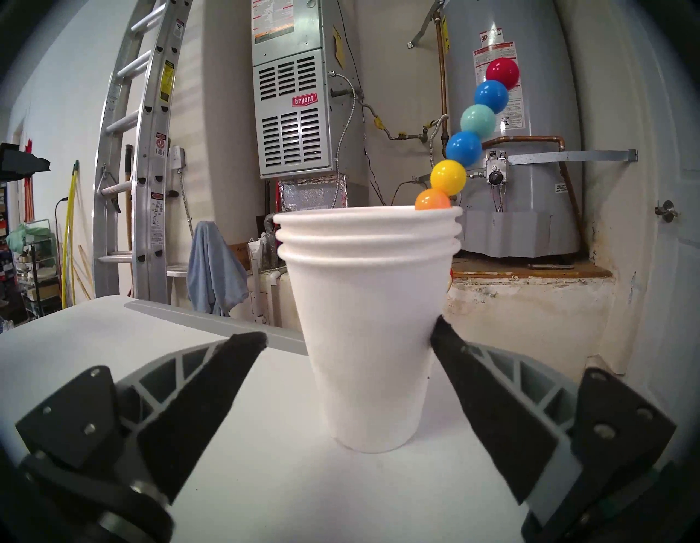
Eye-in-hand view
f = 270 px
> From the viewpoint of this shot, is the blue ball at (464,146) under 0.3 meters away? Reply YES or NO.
YES
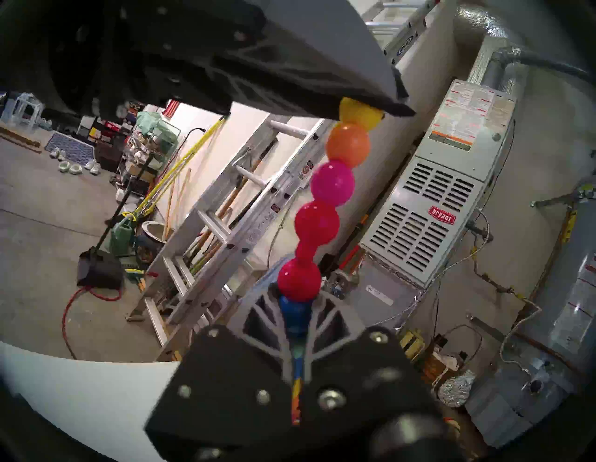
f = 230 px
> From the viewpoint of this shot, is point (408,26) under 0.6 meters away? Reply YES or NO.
NO
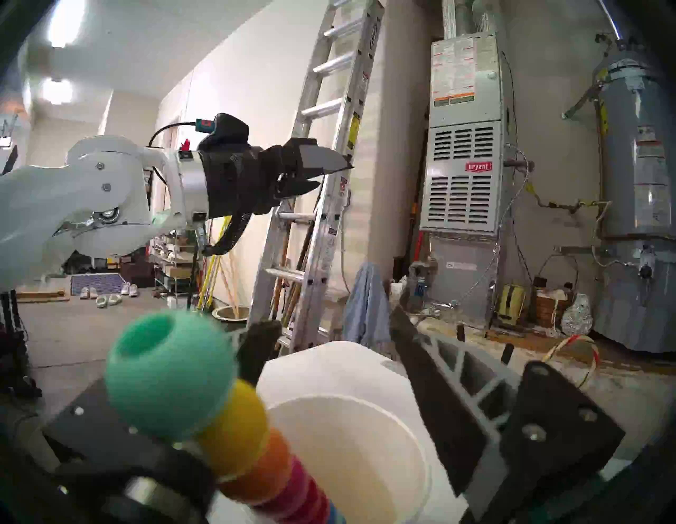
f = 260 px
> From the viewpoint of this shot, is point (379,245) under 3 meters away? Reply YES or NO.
YES
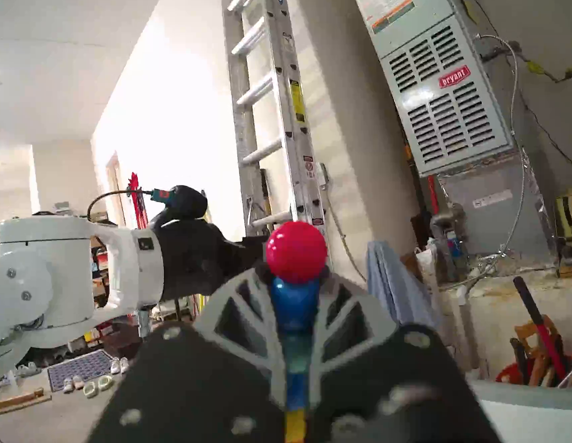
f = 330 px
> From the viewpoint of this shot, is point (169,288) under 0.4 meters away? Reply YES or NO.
YES
